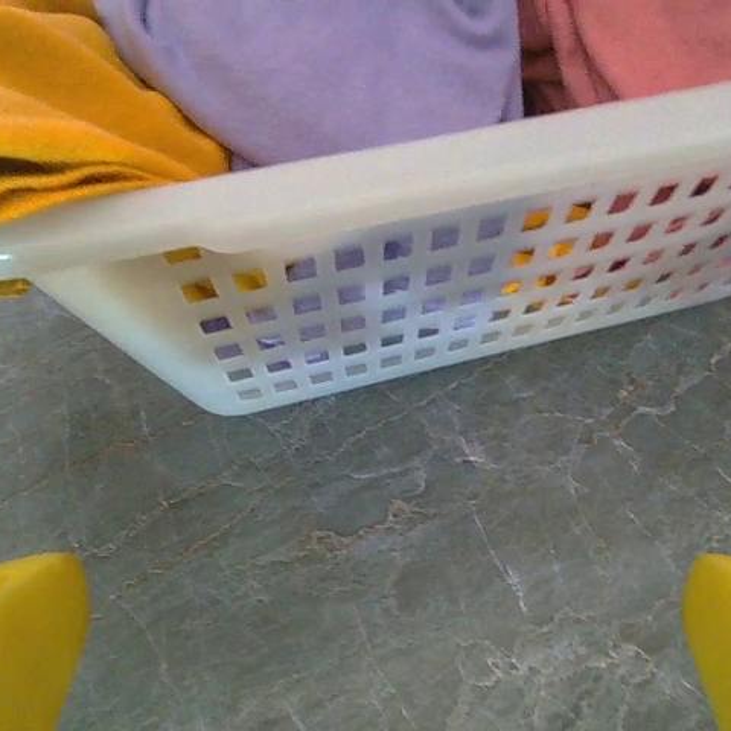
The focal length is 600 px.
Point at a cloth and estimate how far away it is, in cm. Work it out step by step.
Pixel: (288, 82)
Edge pixels: (150, 83), (521, 83)
Size in the image = 521 − 150 = 371 px
True size ≈ 10.8 cm
Depth = focal length × true size ÷ size in the image = 600 × 10.8 ÷ 371 = 17.5 cm
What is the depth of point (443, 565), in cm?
15.9
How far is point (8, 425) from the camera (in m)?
0.196
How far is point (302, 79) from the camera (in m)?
0.165
